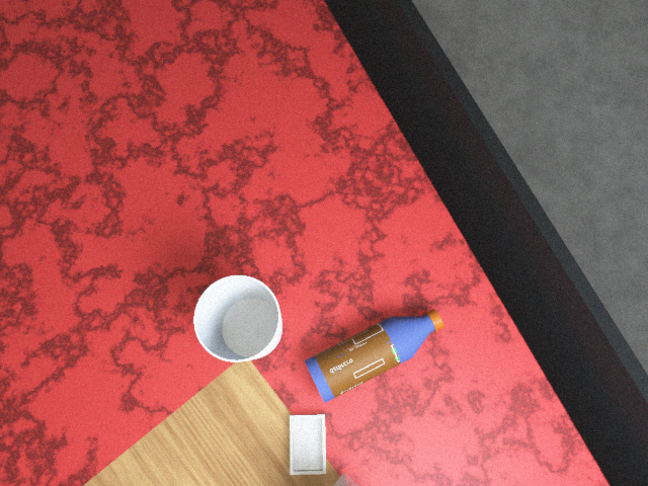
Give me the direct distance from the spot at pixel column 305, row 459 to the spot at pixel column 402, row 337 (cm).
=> 21.9 centimeters
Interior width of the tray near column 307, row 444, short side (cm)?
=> 4.1 centimeters
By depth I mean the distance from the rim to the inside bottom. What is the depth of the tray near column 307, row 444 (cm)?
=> 1.1 centimeters
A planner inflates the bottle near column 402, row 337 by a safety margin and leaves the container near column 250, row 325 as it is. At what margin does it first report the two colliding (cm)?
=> 4.5 centimeters
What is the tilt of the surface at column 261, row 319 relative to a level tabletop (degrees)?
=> 0 deg
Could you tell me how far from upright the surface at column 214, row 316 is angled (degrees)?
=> 3 deg
